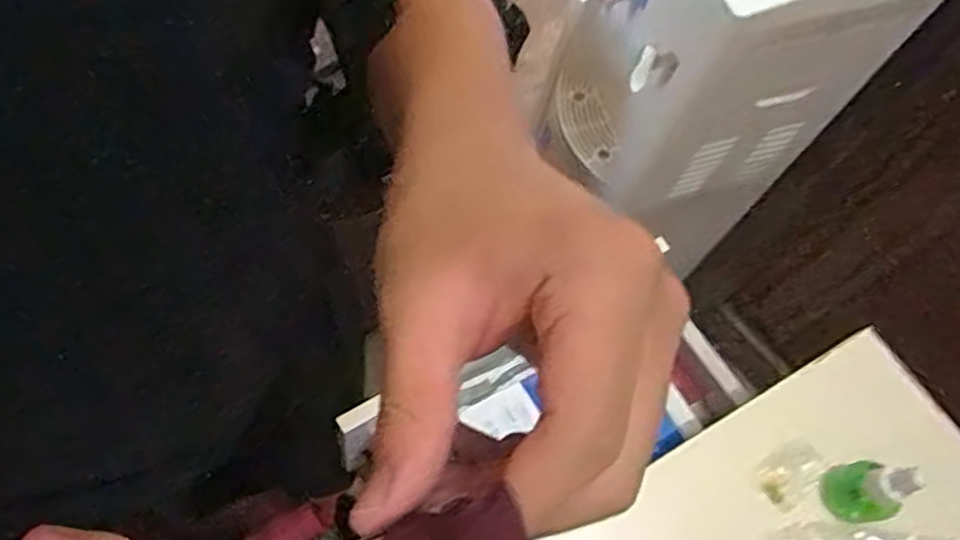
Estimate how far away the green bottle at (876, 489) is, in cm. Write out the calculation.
Endpoints: (820, 500), (922, 483)
True span ≈ 7.6 cm
Apparent span = sqrt((922 - 820)^2 + (500 - 483)^2) = 103 px
Focal length ≈ 750 px
Depth = focal length * true span / apparent span = 750 * 7.6 / 103 = 55.3 cm
